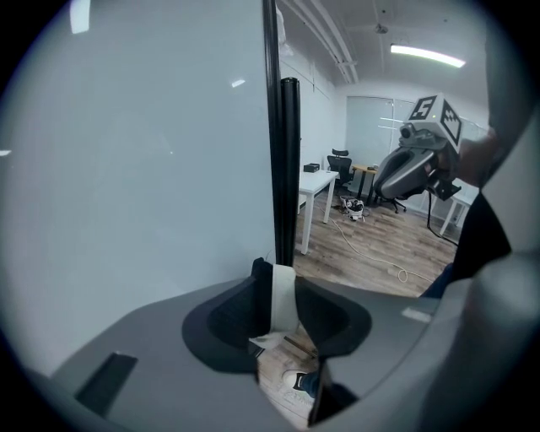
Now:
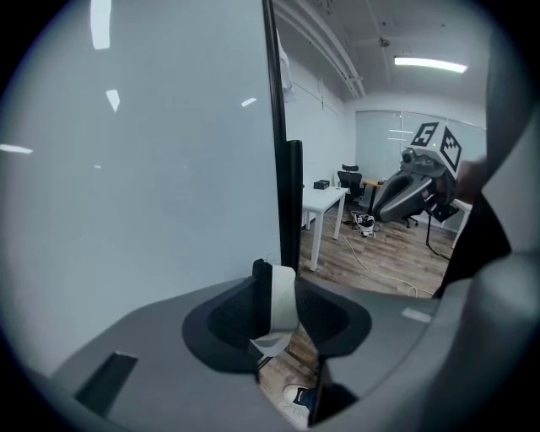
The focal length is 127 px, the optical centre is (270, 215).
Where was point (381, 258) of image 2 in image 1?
[371, 242]
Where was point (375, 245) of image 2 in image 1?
[364, 228]
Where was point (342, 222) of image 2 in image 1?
[332, 206]
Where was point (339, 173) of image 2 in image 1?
[329, 157]
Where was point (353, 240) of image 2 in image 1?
[342, 224]
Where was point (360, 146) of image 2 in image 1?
[351, 131]
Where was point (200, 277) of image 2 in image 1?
[161, 244]
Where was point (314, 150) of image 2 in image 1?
[304, 133]
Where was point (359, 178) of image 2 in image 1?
[349, 163]
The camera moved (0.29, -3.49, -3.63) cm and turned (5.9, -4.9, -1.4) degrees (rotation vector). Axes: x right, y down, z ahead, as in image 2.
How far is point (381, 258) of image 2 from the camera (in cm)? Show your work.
Match in image 1: (371, 242)
Lens distortion: too large to triangulate
Depth ≈ 131.0 cm
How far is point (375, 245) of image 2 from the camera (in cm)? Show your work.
Match in image 1: (364, 228)
Lens distortion: too large to triangulate
Depth ≈ 155.0 cm
